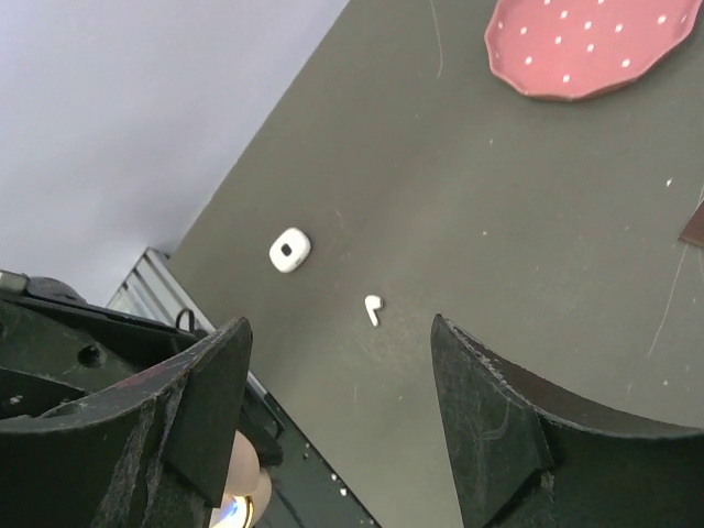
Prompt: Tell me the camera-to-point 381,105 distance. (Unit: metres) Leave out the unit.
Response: 0.559

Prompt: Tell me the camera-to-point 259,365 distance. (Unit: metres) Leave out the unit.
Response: 0.524

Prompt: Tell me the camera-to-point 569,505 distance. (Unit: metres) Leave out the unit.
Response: 0.061

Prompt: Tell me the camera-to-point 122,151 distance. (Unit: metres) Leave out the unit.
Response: 0.598

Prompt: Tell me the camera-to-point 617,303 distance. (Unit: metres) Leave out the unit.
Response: 0.360

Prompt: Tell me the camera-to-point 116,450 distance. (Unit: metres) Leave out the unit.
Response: 0.062

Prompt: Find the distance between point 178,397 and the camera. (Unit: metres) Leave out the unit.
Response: 0.085

